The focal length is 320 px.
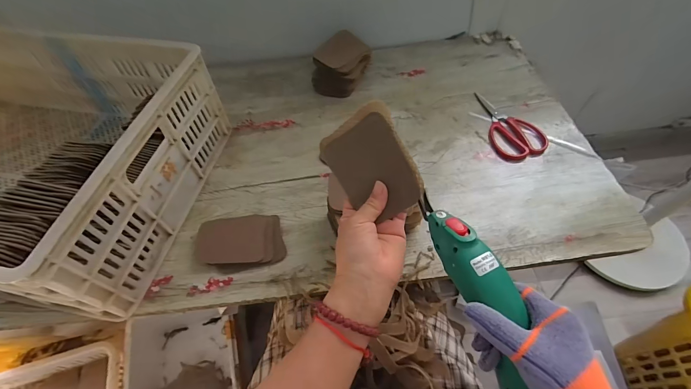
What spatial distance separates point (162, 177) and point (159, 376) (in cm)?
70.4

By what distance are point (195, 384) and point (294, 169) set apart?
67.5cm

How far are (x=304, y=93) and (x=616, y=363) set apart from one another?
1058 mm

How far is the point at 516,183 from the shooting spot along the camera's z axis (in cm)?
58.4

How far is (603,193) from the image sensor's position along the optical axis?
1.831 ft

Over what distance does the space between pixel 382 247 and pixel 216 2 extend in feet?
2.355

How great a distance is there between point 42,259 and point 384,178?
14.47 inches

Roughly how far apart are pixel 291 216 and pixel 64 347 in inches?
40.62

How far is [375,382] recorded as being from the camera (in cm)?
46.5

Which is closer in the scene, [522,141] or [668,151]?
[522,141]

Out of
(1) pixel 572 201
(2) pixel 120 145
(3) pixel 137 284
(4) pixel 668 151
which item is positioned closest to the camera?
(2) pixel 120 145

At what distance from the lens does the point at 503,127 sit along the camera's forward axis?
65.6 cm

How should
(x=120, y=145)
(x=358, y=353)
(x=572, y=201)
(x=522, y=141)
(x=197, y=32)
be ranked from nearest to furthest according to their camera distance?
1. (x=358, y=353)
2. (x=120, y=145)
3. (x=572, y=201)
4. (x=522, y=141)
5. (x=197, y=32)

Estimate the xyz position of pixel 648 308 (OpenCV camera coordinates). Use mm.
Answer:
(908, 342, 966)

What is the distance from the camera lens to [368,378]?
17.83 inches

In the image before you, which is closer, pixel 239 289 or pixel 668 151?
pixel 239 289

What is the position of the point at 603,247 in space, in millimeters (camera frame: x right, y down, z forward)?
(401, 82, 501)

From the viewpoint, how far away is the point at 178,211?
56.5 centimetres

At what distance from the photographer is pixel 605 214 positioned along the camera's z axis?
53.6cm

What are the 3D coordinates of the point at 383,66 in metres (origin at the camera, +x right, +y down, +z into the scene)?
(0.095, -0.321, 0.809)

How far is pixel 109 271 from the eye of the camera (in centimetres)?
43.6

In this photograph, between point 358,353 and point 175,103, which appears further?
point 175,103

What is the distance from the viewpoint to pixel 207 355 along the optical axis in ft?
3.080
